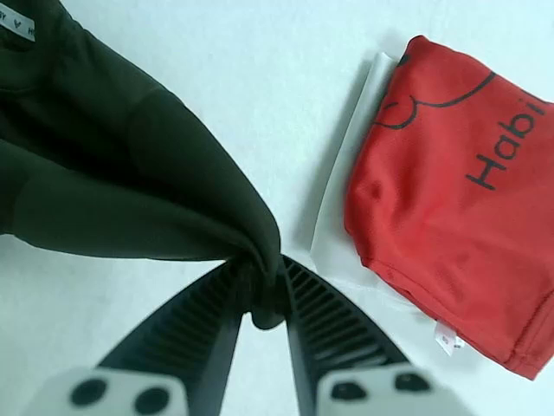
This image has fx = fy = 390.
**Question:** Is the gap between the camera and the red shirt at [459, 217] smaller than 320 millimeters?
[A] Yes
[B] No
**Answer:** [A]

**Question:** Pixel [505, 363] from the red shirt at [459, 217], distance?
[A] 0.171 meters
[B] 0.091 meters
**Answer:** [B]

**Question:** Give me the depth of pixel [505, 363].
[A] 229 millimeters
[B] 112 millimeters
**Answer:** [A]

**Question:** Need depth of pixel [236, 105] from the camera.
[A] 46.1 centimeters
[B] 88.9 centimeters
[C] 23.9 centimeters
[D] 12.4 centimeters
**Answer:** [C]

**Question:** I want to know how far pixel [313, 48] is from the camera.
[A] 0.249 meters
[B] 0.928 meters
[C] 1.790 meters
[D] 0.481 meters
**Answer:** [A]

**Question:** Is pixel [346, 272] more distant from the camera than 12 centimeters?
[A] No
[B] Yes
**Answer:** [B]

